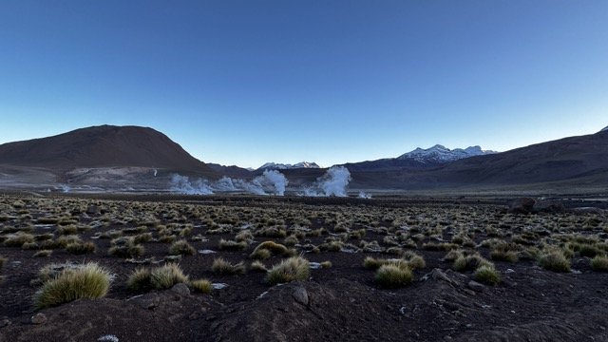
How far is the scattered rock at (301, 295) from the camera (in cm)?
673.0
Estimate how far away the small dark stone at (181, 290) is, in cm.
710.9
